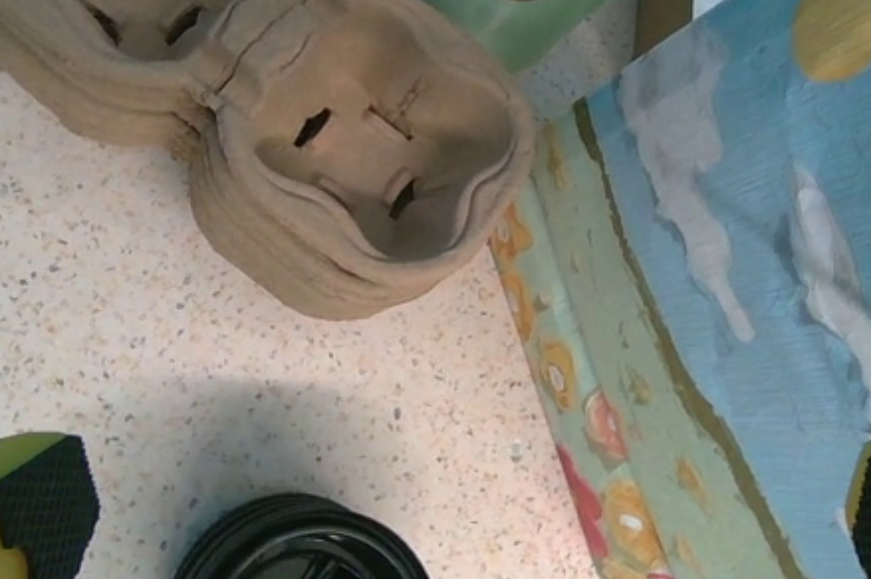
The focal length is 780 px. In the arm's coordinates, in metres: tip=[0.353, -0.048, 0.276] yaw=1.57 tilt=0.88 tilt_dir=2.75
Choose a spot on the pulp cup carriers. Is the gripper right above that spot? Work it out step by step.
Pulp cup carriers: at (237, 64)
Where the gripper would land: (205, 456)
Gap right in the picture ≈ -0.015 m (measured in the arm's xy plane; from this camera angle, the point appears right of the landing spot)
Gap up in the picture ≈ 0.129 m
Picture right, in the arm's axes = (cos(yaw), sin(yaw)) = (cos(1.57), sin(1.57)) = (0.001, 1.000)
Picture up, in the arm's axes = (-sin(yaw), cos(yaw)) = (-1.000, 0.001)
Move = gap right · picture right + gap up · picture up = -0.015 · (0.001, 1.000) + 0.129 · (-1.000, 0.001) = (-0.129, -0.015) m
Goal = tip + move = (0.353, -0.048) + (-0.129, -0.015) = (0.224, -0.063) m
Length of the move = √((-0.129)² + (-0.015)²) = 0.130 m
Lined up (within 0.02 m)? 0.130 ≥ 0.02, so no
